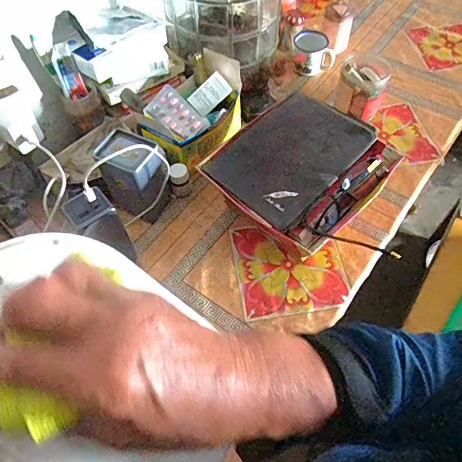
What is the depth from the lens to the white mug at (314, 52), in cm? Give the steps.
Edge pixels: (313, 29), (313, 76)
Physical span across the line of sight ≈ 9.2 cm
Span in the image = 76 − 29 = 47 px
Focal length ≈ 400 px
Distance from the camera = focal length × physical span ÷ span in the image = 400 × 9.2 ÷ 47 = 78.3 cm
